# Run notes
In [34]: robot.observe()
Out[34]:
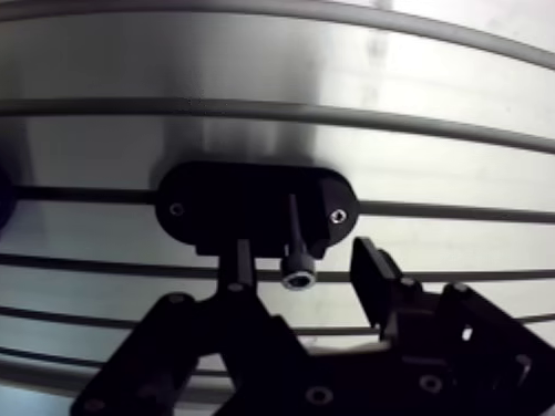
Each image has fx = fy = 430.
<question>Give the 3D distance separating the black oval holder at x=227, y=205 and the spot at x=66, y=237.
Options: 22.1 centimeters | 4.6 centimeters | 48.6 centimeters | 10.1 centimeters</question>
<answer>10.1 centimeters</answer>
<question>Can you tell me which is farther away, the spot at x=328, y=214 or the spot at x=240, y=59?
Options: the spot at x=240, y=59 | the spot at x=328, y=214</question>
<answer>the spot at x=328, y=214</answer>
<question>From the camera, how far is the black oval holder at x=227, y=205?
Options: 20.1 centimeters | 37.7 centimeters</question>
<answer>20.1 centimeters</answer>
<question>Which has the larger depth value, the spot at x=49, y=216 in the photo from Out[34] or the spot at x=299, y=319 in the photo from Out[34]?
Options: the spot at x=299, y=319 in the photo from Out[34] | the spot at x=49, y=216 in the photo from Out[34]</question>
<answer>the spot at x=299, y=319 in the photo from Out[34]</answer>
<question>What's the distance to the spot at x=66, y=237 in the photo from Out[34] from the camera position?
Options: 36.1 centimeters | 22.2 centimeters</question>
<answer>22.2 centimeters</answer>
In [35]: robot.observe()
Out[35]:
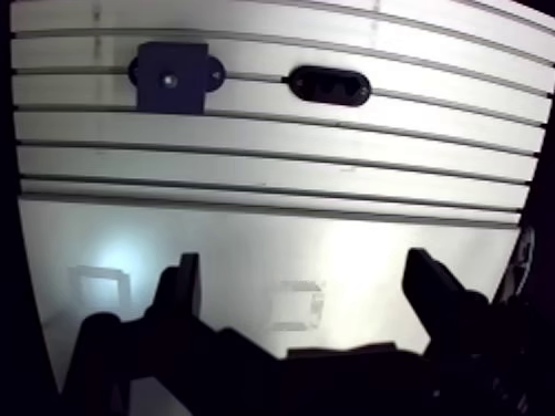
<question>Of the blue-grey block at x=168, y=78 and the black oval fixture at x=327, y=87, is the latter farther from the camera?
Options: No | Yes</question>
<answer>Yes</answer>
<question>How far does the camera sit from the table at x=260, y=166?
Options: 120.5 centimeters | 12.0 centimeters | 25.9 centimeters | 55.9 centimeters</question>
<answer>55.9 centimeters</answer>
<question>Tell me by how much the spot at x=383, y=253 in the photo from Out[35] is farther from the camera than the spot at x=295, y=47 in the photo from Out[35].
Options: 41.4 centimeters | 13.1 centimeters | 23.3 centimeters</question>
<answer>13.1 centimeters</answer>
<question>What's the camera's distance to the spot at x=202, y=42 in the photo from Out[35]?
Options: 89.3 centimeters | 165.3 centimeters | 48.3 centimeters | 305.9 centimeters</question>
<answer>48.3 centimeters</answer>
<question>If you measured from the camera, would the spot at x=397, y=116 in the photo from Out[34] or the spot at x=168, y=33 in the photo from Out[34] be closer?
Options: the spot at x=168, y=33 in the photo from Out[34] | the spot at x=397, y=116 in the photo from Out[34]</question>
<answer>the spot at x=168, y=33 in the photo from Out[34]</answer>
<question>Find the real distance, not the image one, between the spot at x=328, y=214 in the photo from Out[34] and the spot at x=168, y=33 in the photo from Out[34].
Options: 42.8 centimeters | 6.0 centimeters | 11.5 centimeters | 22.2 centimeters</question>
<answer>11.5 centimeters</answer>
